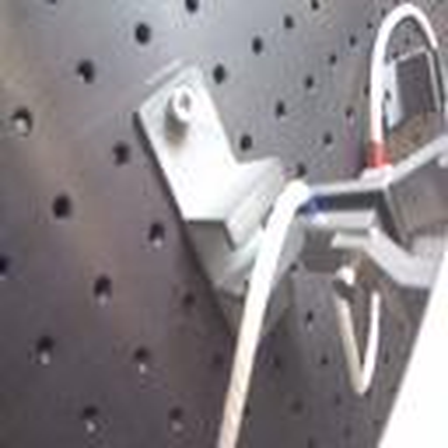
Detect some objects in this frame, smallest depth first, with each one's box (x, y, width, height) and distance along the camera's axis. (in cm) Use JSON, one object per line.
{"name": "silver metal bracket", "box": [136, 66, 165, 270], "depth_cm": 12.4}
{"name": "metal bolt", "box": [168, 88, 28, 38], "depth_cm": 13.0}
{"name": "silver metal bracket", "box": [382, 49, 62, 81], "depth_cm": 21.9}
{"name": "white tube", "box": [371, 4, 67, 140], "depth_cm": 25.4}

